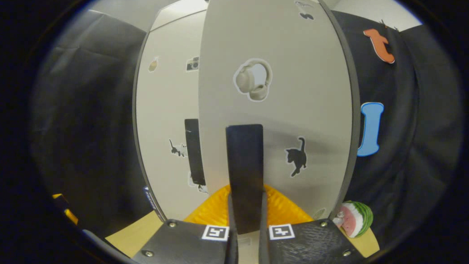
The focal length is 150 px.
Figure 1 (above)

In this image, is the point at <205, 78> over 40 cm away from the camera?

no

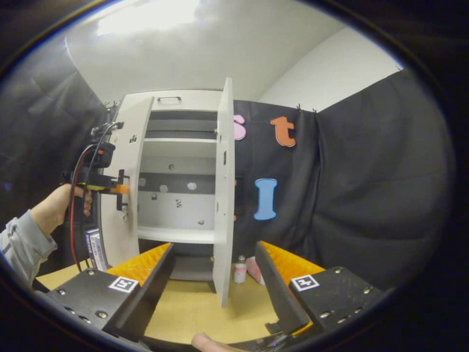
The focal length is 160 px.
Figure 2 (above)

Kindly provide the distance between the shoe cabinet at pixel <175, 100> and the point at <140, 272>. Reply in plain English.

Around 76.0 cm, point to point.

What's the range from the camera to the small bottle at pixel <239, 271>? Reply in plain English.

About 69.7 cm.

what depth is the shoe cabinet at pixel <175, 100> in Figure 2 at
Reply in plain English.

Approximately 62.3 cm.

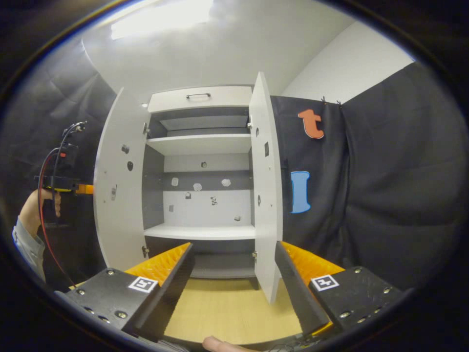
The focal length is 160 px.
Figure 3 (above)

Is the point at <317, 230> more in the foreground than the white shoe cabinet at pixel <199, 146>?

no

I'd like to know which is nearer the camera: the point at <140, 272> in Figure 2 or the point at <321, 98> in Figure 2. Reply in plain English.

the point at <140, 272> in Figure 2

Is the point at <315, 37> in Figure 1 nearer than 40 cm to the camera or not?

yes

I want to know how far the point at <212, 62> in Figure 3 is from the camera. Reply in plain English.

169.6 cm from the camera.

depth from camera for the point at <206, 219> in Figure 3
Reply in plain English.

87.2 cm, roughly.

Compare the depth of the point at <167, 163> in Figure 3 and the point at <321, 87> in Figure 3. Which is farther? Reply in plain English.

Probably the point at <321, 87> in Figure 3.

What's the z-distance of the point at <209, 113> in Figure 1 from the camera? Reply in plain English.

Around 18.0 cm.

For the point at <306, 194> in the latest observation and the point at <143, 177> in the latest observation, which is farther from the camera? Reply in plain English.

The point at <306, 194> in the latest observation, it's more distant.

